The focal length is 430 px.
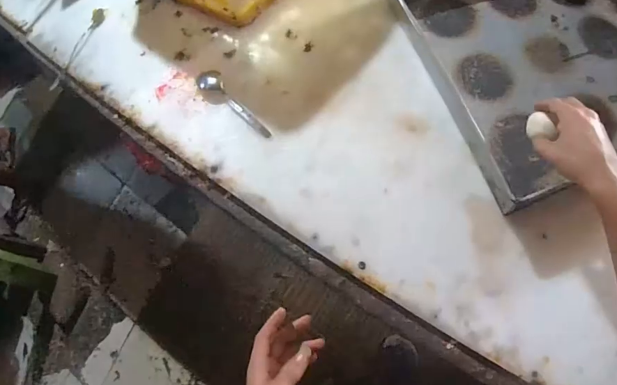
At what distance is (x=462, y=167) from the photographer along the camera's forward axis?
0.522 m

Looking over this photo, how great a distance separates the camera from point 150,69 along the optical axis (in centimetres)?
66.7

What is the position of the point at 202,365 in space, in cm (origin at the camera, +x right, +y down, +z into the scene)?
(-40.0, 60.6, 142.6)

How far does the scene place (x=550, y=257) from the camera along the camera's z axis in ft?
1.530

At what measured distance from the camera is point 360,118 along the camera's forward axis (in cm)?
57.3

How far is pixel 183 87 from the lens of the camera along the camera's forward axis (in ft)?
2.100

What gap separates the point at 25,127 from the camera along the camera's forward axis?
2.119 metres

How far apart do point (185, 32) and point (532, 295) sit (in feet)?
2.205

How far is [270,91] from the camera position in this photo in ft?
2.008

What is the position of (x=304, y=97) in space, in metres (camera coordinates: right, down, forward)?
(-0.008, -0.134, 0.599)

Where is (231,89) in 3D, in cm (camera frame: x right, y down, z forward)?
(-11.7, -15.2, 61.9)

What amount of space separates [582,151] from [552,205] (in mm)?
155

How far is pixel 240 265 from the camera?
1466 mm

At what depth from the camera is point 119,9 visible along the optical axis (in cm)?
73.6
